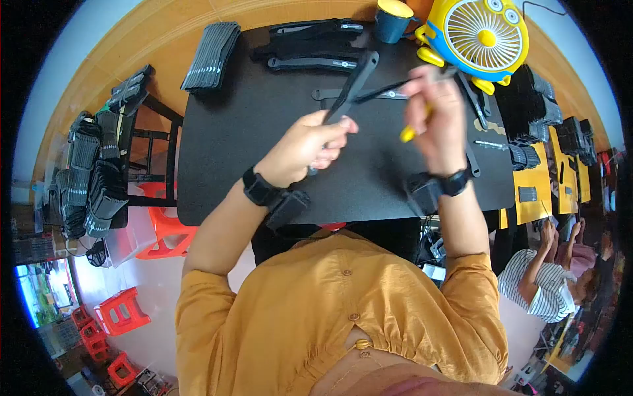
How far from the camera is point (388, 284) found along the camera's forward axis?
9.67 inches

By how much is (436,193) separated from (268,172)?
23.5 cm

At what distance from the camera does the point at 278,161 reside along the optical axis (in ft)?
0.805

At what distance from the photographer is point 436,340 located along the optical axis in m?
0.168

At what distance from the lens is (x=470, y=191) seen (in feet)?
0.834

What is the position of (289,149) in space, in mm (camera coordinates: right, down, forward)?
(-39, -68, 244)

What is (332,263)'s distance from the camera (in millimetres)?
299

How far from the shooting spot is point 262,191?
0.821ft

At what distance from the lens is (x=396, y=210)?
34.8 cm

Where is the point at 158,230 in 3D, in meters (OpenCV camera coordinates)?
(-0.699, 0.118, 0.659)

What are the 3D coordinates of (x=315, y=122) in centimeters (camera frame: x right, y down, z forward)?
(-0.8, -11.0, 25.8)

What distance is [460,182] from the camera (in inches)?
9.06

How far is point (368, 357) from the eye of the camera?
0.165m

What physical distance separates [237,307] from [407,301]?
8.71 inches
